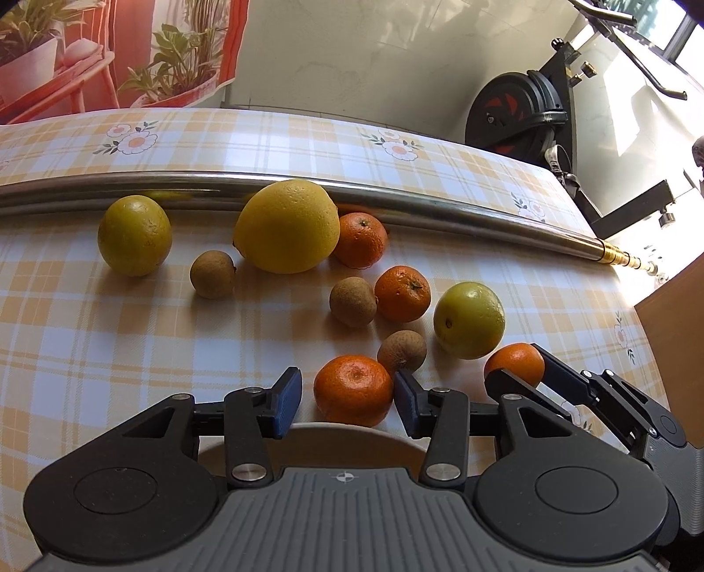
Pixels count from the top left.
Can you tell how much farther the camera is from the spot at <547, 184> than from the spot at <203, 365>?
25.7 cm

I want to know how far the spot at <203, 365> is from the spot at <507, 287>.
24.3 cm

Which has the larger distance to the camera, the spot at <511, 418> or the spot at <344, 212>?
The spot at <344, 212>

